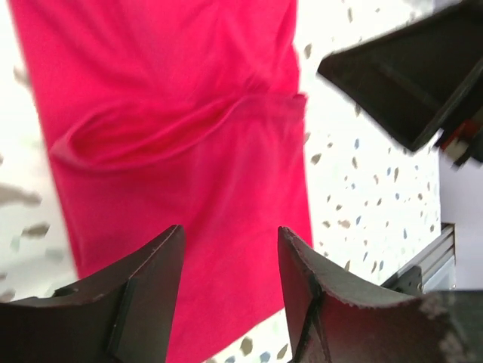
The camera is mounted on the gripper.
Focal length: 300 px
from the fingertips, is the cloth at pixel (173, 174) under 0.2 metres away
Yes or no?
Yes

